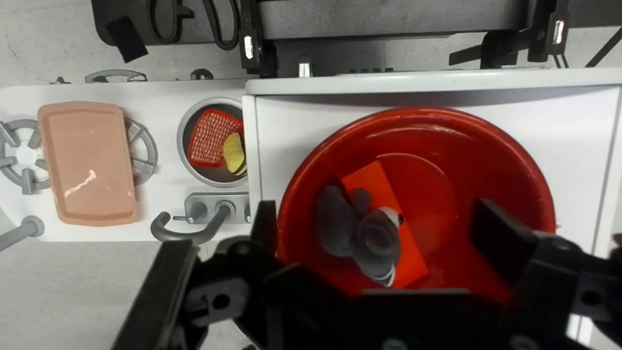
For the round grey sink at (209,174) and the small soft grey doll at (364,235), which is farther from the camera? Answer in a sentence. That's the round grey sink.
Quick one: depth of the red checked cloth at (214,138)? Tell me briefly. Estimated at 64.9 centimetres.
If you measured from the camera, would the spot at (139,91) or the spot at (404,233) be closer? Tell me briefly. The spot at (404,233).
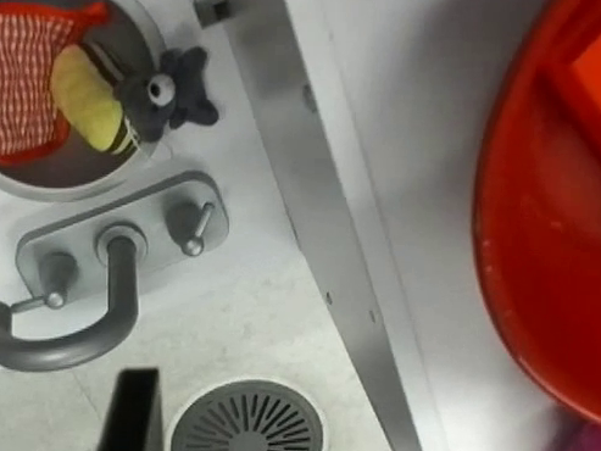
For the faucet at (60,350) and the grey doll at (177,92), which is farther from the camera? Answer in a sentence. That's the grey doll.
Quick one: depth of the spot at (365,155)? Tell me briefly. Estimated at 25.7 centimetres.
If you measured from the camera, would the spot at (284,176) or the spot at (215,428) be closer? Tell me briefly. The spot at (284,176).
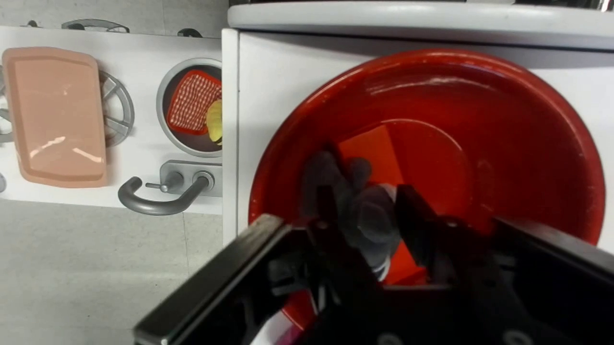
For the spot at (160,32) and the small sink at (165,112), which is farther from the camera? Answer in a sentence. That's the spot at (160,32).
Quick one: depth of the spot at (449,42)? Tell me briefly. Estimated at 19.1 centimetres.
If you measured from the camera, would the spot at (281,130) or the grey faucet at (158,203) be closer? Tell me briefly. The spot at (281,130).
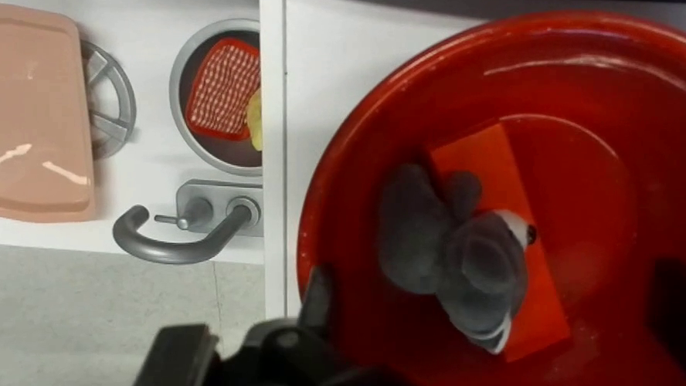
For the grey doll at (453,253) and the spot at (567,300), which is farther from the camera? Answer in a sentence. That's the spot at (567,300).
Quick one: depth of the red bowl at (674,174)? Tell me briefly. Estimated at 19.1 centimetres.
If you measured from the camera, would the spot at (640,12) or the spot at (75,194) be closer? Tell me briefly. The spot at (640,12).
